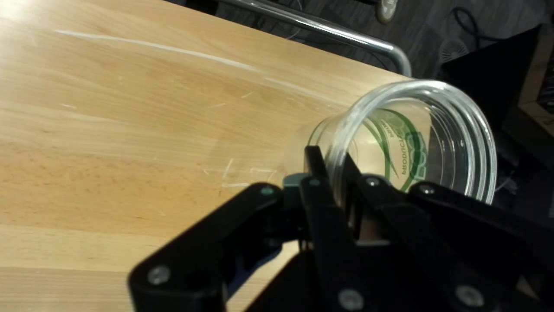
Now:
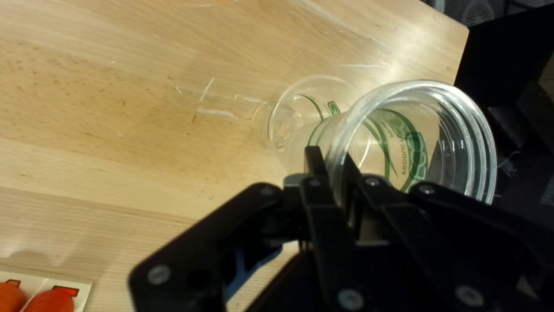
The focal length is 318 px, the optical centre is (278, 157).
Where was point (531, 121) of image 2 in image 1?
[520, 142]
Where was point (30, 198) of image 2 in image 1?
[96, 276]
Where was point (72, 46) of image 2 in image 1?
[124, 151]
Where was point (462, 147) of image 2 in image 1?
moved
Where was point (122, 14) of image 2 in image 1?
[159, 121]
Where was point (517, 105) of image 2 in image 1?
[503, 129]
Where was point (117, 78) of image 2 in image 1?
[159, 170]
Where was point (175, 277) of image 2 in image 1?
on the gripper
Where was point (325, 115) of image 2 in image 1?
hidden
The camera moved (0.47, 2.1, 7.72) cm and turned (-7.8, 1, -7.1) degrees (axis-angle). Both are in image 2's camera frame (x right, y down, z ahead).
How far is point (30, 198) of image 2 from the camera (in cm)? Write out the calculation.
Match in image 1: (96, 276)
Lens distortion: small
With the camera's turn undone = (96, 276) rotated by (7.8, -1, 7.1) degrees = (85, 207)
Disparity in x = 85 − 30 = 55 px
Pixels from centre = 85 − 278 = -193 px
Depth = (focal length × move right − pixels from centre × move ahead) ÷ disparity = (318 × 0.47 − (-193) × 7.72) ÷ 55 = (149.46 − (-1489.96)) ÷ 55 = 1639.42 ÷ 55 = 29.8 cm
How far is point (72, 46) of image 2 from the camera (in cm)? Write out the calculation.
Match in image 1: (124, 151)
Lens distortion: small
With the camera's turn undone = (124, 151) rotated by (7.8, -1, 7.1) degrees = (119, 87)
Disparity in x = 119 − 72 = 47 px
Pixels from centre = 119 − 278 = -159 px
Depth = (focal length × move right − pixels from centre × move ahead) ÷ disparity = (318 × 0.47 − (-159) × 7.72) ÷ 47 = (149.46 − (-1227.48)) ÷ 47 = 1376.94 ÷ 47 = 29.3 cm
